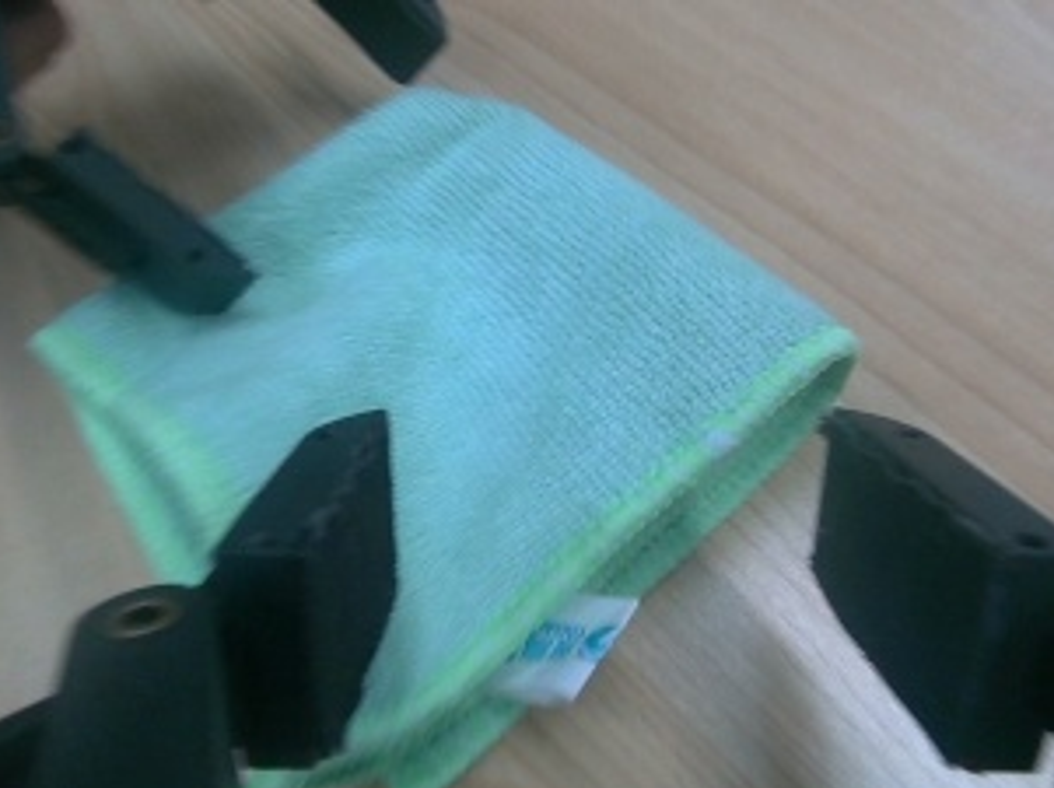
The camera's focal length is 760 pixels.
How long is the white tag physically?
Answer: About 2.4 centimeters
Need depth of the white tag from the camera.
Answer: About 12.5 centimeters
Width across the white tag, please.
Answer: About 1.1 centimeters
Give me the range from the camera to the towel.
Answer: About 14.4 centimeters
